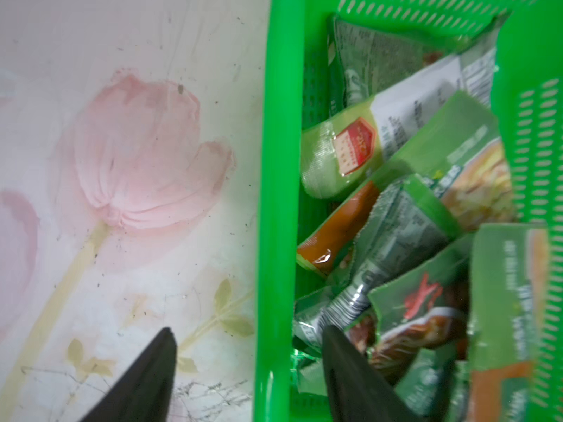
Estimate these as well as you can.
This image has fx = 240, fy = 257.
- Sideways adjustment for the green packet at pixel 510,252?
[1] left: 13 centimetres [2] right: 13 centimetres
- [2]
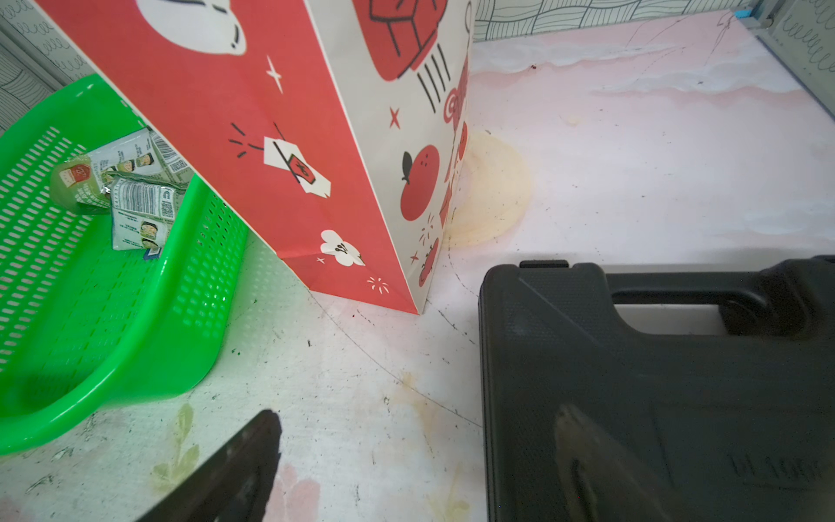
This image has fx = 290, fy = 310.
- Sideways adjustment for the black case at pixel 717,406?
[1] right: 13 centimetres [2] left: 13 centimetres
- [1]
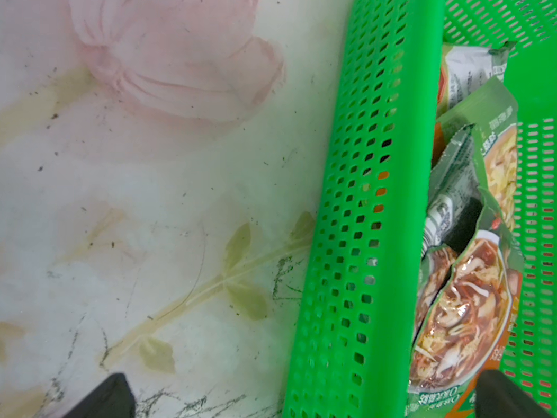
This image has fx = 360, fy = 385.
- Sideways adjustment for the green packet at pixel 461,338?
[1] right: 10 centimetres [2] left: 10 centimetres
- [1]
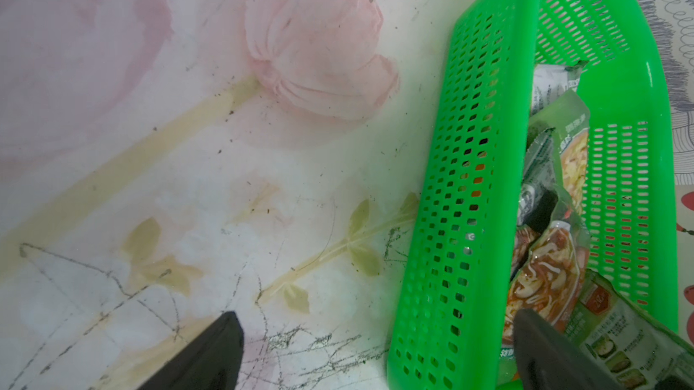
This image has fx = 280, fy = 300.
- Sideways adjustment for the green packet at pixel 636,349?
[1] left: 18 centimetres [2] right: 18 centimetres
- [2]
